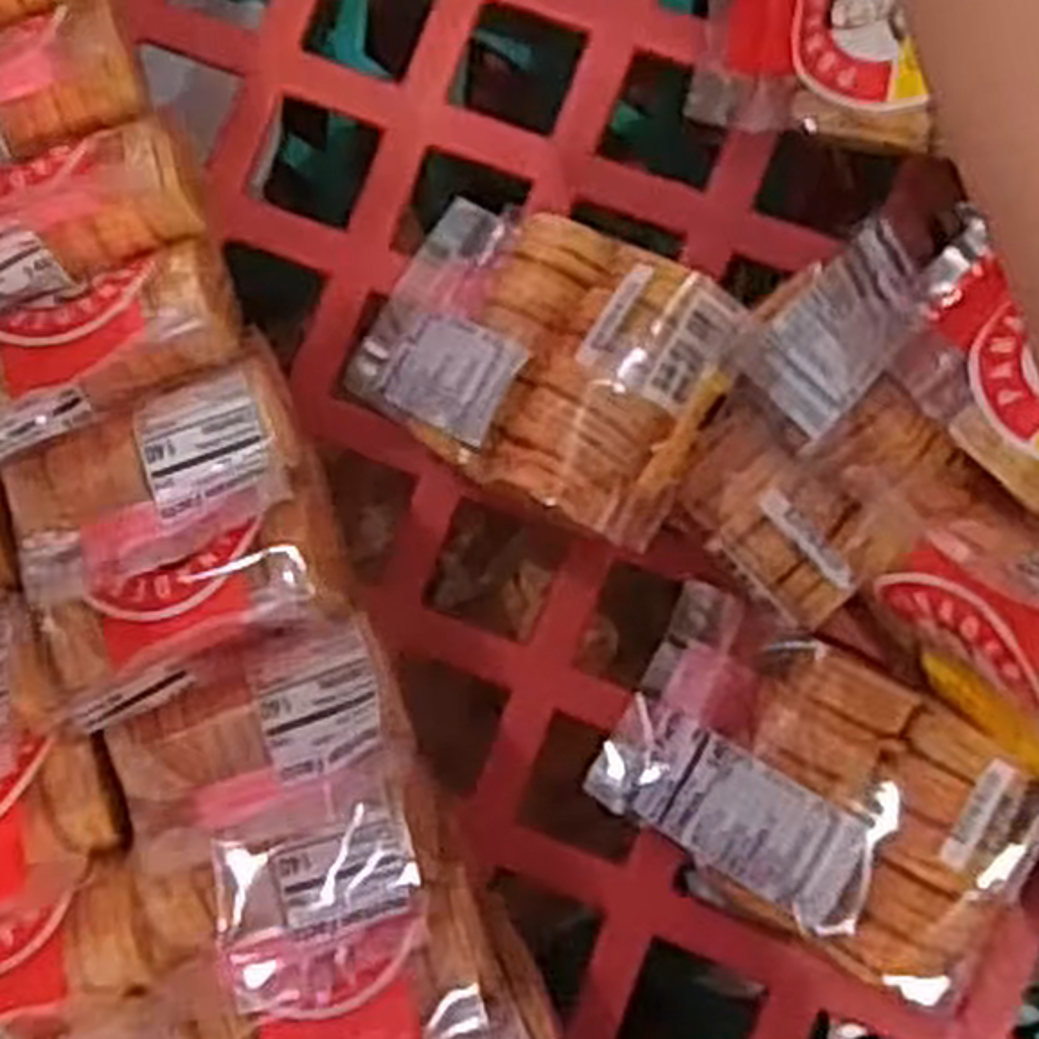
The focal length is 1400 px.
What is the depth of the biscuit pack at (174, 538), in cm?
41.9
